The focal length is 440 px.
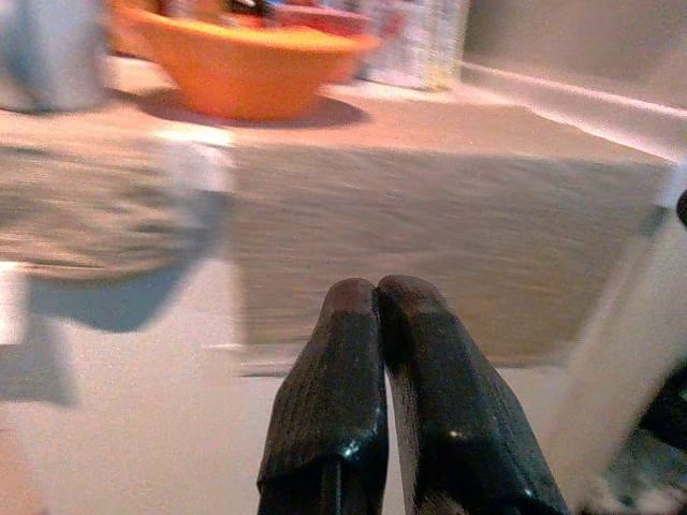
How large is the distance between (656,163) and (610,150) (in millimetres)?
47

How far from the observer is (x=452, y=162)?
30.1cm

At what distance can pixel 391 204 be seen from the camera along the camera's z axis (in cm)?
30.9

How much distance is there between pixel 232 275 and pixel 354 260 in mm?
90

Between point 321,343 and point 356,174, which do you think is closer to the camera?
point 321,343

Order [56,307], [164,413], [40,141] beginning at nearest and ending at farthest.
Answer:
[40,141] → [56,307] → [164,413]

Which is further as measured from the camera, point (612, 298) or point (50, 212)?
point (612, 298)

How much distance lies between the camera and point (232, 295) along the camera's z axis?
325 millimetres

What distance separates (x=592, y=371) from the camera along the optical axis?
1.606ft

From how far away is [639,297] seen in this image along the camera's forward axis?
432 mm

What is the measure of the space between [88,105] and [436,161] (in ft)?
0.75

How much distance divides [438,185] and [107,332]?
0.26 meters

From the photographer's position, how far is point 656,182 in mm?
363

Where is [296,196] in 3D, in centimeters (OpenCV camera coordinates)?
(-3.3, -4.0, 29.0)

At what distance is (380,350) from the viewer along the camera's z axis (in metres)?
0.07

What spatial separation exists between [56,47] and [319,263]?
0.683 feet

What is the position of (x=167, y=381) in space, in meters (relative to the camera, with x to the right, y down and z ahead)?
(-0.149, 0.104, 0.363)

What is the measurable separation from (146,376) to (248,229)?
16.2cm

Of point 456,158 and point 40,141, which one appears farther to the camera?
point 456,158

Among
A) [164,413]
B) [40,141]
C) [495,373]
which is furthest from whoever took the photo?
[164,413]

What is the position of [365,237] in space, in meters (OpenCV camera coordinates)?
(0.013, -0.014, 0.320)

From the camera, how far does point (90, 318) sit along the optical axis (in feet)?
1.01

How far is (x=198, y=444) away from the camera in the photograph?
0.42 metres
